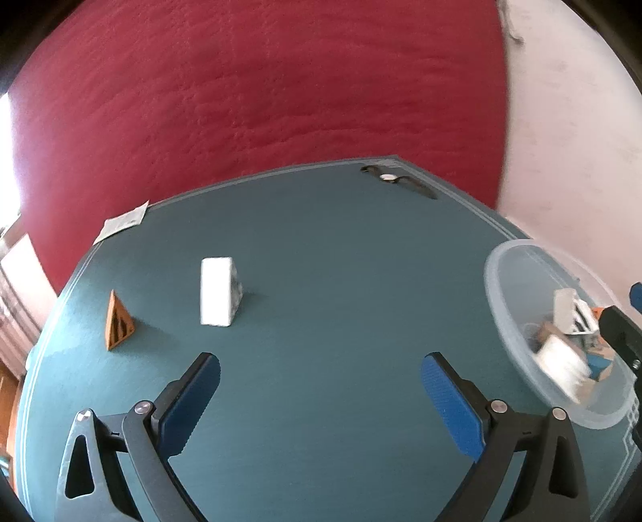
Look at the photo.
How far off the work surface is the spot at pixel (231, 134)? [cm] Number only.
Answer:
10.5
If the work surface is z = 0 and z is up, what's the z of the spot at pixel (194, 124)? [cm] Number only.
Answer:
15.4
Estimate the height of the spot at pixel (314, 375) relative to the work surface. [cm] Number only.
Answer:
0.0
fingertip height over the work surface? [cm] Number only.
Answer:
4.3
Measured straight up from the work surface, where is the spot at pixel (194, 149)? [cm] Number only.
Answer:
9.4
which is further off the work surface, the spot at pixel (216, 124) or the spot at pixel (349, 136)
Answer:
spot at pixel (216, 124)
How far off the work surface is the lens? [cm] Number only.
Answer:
15.7
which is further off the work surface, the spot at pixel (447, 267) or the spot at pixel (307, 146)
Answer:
spot at pixel (307, 146)
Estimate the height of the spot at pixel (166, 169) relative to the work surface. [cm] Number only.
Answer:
6.9
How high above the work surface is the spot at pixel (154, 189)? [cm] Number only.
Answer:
3.3
